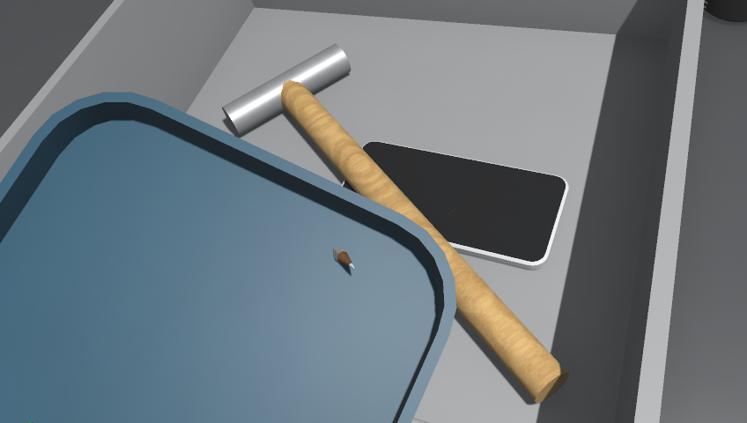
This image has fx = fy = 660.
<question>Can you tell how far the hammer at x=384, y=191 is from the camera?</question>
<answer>Around 0.461 m.</answer>
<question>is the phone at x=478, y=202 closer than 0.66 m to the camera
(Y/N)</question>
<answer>Y.</answer>
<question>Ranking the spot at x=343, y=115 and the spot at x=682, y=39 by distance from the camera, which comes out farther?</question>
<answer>The spot at x=343, y=115.</answer>
